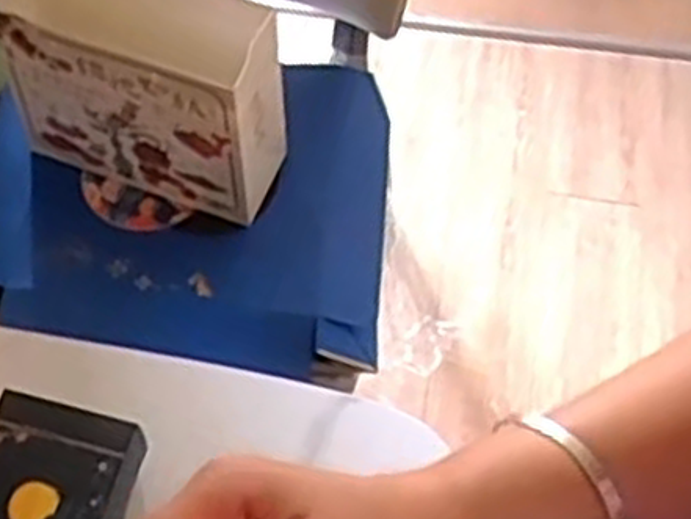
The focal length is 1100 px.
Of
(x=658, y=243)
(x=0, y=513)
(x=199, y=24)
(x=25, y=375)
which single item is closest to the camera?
(x=0, y=513)

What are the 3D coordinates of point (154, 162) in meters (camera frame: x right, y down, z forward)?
(-0.188, -0.096, 1.065)

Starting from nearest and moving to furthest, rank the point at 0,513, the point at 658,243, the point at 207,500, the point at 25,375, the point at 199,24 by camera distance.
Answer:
the point at 207,500, the point at 0,513, the point at 25,375, the point at 199,24, the point at 658,243

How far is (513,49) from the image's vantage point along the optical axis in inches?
69.01

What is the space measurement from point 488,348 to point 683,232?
0.338 metres

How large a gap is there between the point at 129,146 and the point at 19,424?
1.570ft

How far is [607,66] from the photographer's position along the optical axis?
69.04 inches

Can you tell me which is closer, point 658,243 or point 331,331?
point 331,331

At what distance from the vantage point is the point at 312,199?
1126 millimetres

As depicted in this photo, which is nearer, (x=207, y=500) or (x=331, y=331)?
(x=207, y=500)

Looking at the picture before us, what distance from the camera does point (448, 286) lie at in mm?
1575

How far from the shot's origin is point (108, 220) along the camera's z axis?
111.5 cm

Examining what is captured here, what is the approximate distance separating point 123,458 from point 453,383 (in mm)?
947

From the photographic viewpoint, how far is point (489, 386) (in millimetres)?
1539

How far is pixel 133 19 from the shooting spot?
998 millimetres

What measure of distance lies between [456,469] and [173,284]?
0.694 metres

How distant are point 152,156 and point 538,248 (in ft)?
2.396

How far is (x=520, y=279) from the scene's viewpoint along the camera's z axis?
1.587 m

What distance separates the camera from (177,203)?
1.112 metres

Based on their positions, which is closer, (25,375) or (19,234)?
(25,375)

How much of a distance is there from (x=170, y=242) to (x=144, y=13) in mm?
228

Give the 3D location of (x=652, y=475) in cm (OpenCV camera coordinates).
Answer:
(11.6, 8.3, 43.5)

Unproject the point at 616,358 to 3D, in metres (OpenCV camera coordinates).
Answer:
(0.377, 0.138, 1.587)
